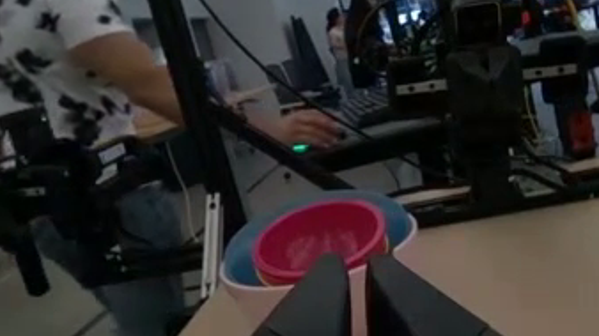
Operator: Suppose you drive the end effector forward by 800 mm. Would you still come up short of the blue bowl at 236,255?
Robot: No
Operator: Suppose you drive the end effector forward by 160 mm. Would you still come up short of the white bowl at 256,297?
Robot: Yes
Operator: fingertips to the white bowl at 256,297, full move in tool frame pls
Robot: 45 mm to the left, 199 mm down, 309 mm forward
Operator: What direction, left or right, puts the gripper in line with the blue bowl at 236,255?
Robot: Left
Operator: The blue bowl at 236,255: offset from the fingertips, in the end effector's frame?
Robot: 68 mm to the left, 199 mm down, 382 mm forward
